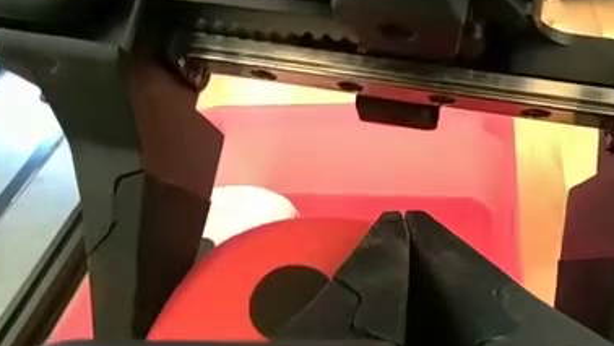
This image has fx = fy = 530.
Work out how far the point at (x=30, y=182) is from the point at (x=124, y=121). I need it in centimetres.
about 174.7 cm

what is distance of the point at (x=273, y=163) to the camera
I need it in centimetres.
about 32.1 cm

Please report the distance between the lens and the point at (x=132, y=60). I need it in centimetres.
about 10.5 cm

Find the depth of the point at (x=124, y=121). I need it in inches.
about 4.4 in

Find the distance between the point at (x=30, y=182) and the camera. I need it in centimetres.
about 166.4 cm

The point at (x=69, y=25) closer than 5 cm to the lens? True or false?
false

